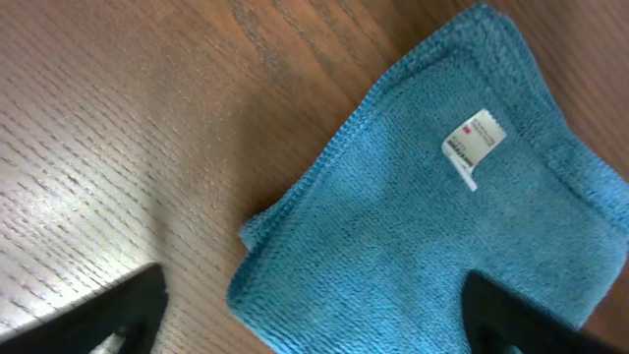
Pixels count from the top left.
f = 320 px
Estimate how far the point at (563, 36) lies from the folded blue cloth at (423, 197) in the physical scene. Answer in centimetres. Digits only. 12.5
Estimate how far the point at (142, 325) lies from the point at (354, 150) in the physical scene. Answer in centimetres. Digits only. 10.2
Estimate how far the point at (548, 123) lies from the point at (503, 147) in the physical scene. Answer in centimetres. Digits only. 2.8
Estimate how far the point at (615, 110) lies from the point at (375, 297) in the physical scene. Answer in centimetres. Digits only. 17.9
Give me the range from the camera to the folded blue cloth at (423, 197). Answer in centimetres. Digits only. 14.9
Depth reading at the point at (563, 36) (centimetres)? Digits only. 17.4
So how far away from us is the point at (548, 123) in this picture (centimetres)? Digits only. 15.9
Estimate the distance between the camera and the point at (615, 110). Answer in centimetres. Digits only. 18.3
